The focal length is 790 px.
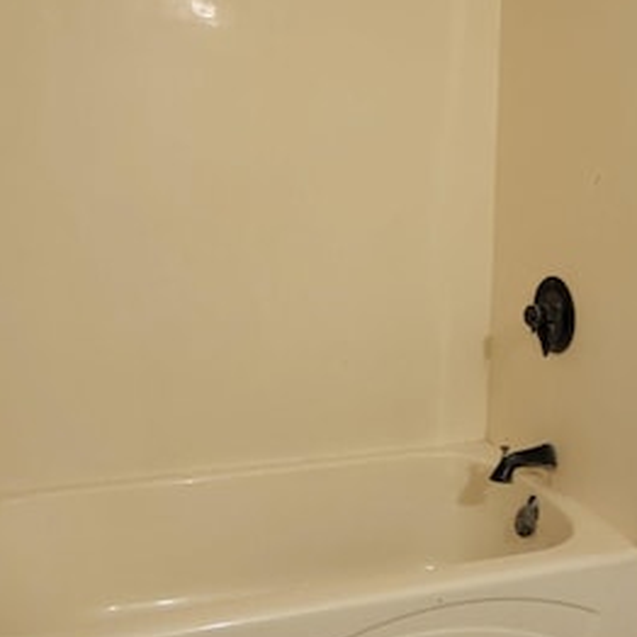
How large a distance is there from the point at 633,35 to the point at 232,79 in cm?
89

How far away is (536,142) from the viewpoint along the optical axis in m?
1.77

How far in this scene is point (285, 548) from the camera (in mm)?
1965

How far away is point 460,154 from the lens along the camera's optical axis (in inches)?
77.1

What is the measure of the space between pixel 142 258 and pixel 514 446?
0.99 m

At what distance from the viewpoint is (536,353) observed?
1.83 m

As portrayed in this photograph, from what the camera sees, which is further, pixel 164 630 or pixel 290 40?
pixel 290 40

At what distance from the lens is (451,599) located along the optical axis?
1.39 meters

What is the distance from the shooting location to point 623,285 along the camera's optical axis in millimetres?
1480

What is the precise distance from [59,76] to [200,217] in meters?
0.43

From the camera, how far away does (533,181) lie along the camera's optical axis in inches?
70.4

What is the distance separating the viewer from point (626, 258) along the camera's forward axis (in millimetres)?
1465

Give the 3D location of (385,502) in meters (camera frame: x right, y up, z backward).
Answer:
(0.17, -0.43, -2.00)

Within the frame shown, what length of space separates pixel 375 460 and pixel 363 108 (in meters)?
0.87

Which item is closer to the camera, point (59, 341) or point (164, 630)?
point (164, 630)

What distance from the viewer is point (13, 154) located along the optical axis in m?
1.71

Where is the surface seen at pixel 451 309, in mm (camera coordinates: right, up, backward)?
(351, 34, -2034)

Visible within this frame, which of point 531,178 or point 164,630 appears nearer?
point 164,630

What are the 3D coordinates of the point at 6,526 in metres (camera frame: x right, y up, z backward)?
(-0.64, -0.41, -1.79)

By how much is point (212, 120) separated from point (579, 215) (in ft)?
2.80

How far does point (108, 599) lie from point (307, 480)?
49 cm
